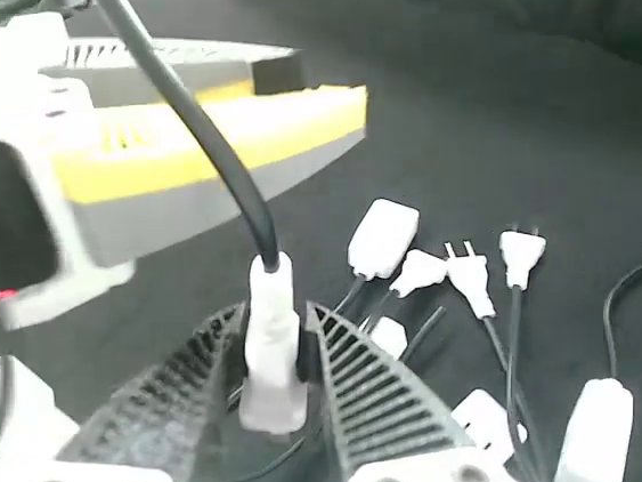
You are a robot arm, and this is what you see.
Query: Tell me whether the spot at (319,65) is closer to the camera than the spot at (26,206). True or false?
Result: false
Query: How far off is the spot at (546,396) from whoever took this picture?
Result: I'd say 26.2cm.
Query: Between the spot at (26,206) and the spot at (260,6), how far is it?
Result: Close to 46.4cm.
